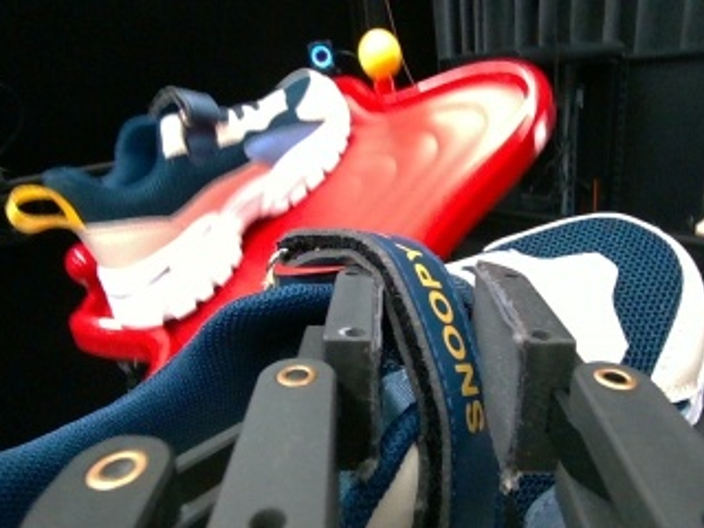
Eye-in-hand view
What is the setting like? It is a dark space with black surroundings and a grey, curtain-like backdrop at the upper right.
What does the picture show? A dark gripper is at the strap of a navy and white sneaker, with a similar sneaker resting on a glossy red surface behind it.
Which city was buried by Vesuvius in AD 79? Pompeii was buried by the eruption of Mount Vesuvius in AD 79.
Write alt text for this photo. Gripper jaws around a shoe strap, with another shoe on a red stand behind.
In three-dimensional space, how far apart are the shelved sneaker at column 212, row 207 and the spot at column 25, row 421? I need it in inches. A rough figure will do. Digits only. 46
